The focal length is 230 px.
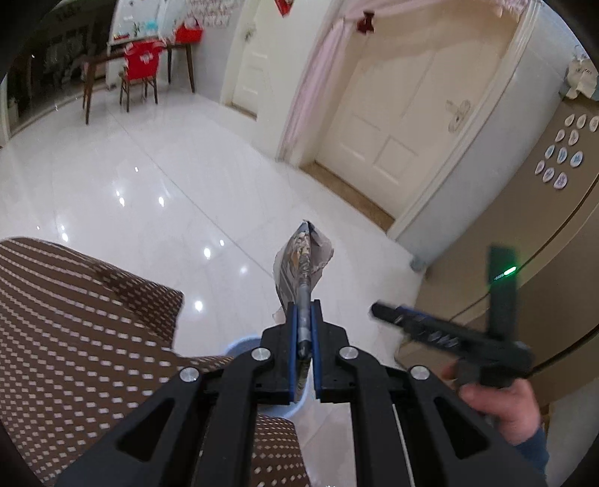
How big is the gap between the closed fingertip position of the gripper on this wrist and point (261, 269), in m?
0.921

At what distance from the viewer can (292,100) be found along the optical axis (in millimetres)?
1281

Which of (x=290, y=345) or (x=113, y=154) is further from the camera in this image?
(x=113, y=154)

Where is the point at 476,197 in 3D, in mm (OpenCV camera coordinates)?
(1003, -303, 1027)

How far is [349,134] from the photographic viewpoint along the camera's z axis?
152.9cm

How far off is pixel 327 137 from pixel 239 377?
1.833m

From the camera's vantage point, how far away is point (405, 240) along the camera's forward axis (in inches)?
57.86

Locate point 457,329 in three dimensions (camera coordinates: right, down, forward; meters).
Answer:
(0.119, 0.060, 0.139)

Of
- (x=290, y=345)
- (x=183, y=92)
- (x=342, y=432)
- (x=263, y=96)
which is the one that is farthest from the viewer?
(x=183, y=92)

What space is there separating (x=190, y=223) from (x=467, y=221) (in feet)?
5.113

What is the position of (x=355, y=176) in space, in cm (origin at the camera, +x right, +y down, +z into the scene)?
(41.6, -57.2, 169.1)

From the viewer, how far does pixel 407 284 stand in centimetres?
127.3

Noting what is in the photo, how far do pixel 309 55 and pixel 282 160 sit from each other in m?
0.840

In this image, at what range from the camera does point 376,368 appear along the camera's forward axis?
0.222 feet

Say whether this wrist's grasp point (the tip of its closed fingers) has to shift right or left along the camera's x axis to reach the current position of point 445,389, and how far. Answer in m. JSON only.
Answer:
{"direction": "right", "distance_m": 0.044}

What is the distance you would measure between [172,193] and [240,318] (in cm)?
82.4

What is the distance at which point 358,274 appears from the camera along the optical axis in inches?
47.28

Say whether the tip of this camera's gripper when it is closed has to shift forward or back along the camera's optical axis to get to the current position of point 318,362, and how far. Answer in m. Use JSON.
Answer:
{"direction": "back", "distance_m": 0.055}

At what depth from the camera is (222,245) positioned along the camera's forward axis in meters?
1.044

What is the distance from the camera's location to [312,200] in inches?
58.27

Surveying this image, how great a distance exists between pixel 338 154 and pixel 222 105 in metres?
1.589

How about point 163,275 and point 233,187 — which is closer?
point 163,275

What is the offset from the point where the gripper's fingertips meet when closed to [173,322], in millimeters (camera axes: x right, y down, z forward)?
(-168, 60, 131)

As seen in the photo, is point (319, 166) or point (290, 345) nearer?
point (290, 345)

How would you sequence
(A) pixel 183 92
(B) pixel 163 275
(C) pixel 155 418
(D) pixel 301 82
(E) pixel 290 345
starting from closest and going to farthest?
1. (C) pixel 155 418
2. (E) pixel 290 345
3. (B) pixel 163 275
4. (D) pixel 301 82
5. (A) pixel 183 92

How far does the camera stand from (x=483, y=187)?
0.968 metres

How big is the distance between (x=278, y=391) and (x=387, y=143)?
166.5 centimetres
